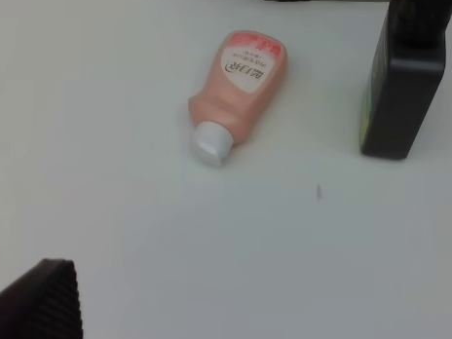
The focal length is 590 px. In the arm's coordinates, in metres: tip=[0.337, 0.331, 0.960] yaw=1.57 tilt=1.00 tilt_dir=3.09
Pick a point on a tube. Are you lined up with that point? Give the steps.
Tube: pixel (238, 93)
Spot straight below the gripper: below the picture
Offset right in the picture ≈ 0.003 m
Offset up in the picture ≈ 0.218 m
Picture right, in the arm's axes = (cos(yaw), sin(yaw)) = (cos(1.57), sin(1.57)) = (0.001, 1.000)
Picture up, in the arm's axes = (-sin(yaw), cos(yaw)) = (-1.000, 0.001)
Move = offset right × picture right + offset up × picture up = 0.003 × (0.001, 1.000) + 0.218 × (-1.000, 0.001) = (-0.218, 0.003) m
New position = tip + move = (0.337, 0.331) + (-0.218, 0.003) = (0.119, 0.334) m
Length of the move = √((-0.218)² + 0.003²) = 0.218 m
Lined up (within 0.02 m)? 0.218 ≥ 0.02, so no
